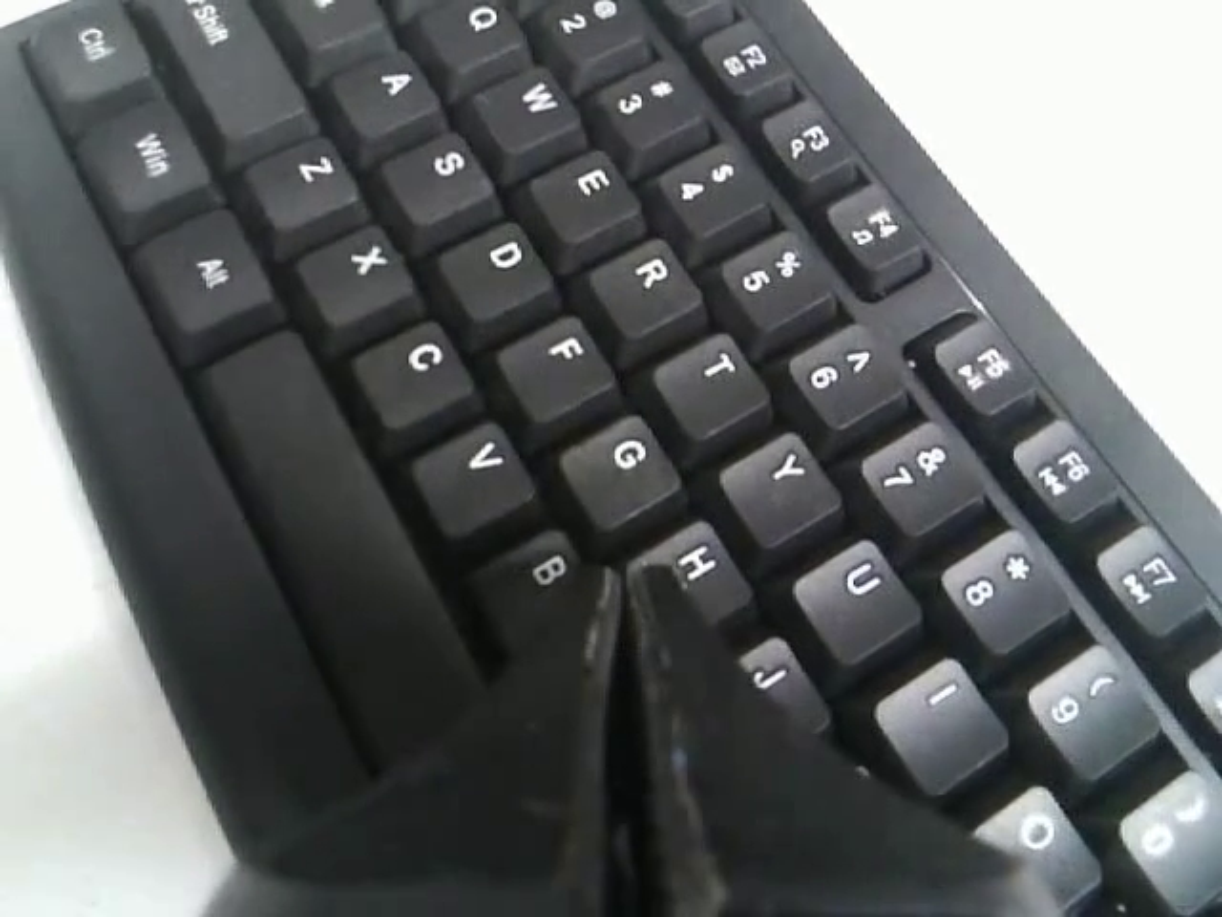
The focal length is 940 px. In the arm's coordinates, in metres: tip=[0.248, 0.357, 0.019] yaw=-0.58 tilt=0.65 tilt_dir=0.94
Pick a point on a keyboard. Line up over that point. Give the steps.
Keyboard: at (455, 304)
Going straight down, the gripper lands at: (618, 686)
Error right in the picture ≈ -0.025 m
Error up in the picture ≈ 0.057 m
Picture right, in the arm's axes = (cos(yaw), sin(yaw)) = (cos(-0.58), sin(-0.58)) = (0.836, -0.548)
Picture up, in the arm's axes = (-sin(yaw), cos(yaw)) = (0.548, 0.836)
Move = error right × picture right + error up × picture up = -0.025 × (0.836, -0.548) + 0.057 × (0.548, 0.836) = (0.010, 0.061) m
Target = tip + move = (0.248, 0.357) + (0.010, 0.061) = (0.258, 0.418) m
Length of the move = √(0.010² + 0.061²) = 0.062 m
Lined up already (within 0.02 m)? 0.062 ≥ 0.02, so no
